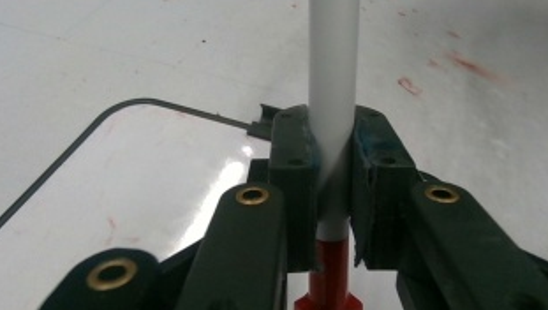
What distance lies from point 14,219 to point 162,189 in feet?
0.170

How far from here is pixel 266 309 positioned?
1.90 inches

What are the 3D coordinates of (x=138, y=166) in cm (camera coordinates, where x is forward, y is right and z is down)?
(16.2, -5.5, 0.5)

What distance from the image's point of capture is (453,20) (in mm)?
248

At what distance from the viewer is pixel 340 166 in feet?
0.293

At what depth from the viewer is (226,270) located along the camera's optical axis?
5.5 centimetres

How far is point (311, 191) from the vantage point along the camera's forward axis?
76 millimetres

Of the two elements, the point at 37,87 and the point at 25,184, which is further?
the point at 37,87

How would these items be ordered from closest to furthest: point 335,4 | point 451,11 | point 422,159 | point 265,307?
1. point 265,307
2. point 335,4
3. point 422,159
4. point 451,11

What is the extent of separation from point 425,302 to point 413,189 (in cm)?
2.1

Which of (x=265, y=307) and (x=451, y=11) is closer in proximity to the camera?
(x=265, y=307)

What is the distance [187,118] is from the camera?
181 mm

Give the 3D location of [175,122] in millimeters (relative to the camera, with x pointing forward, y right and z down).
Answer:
(180, -45, -15)

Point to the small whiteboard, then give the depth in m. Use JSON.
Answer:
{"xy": [154, 191], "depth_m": 0.154}

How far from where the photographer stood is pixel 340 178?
0.091 m

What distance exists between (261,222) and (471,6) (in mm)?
269

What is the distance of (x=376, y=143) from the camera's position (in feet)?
0.273
